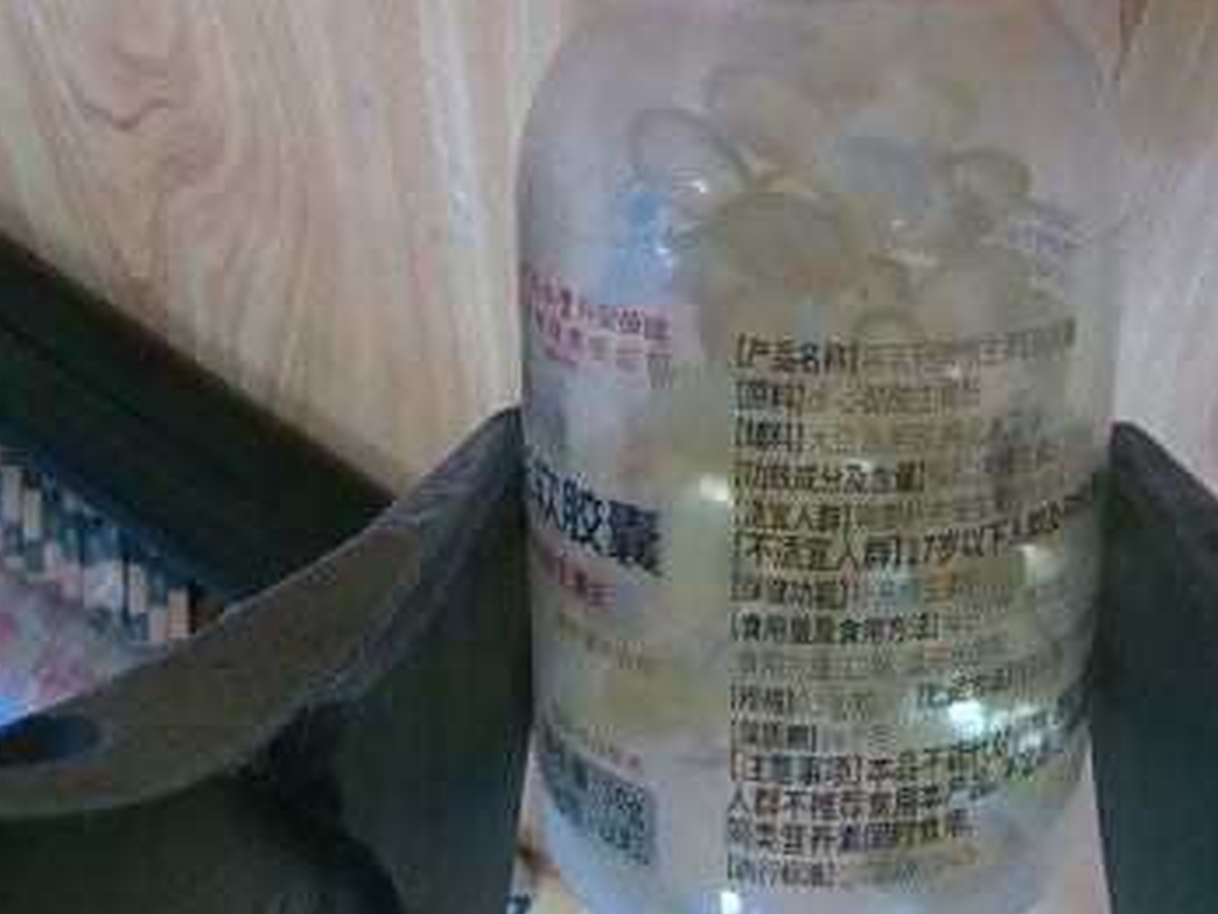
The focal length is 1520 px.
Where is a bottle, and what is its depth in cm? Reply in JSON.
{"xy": [817, 194], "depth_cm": 10.5}
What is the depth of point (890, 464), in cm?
10.8
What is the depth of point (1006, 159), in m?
0.11
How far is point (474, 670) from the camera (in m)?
0.10
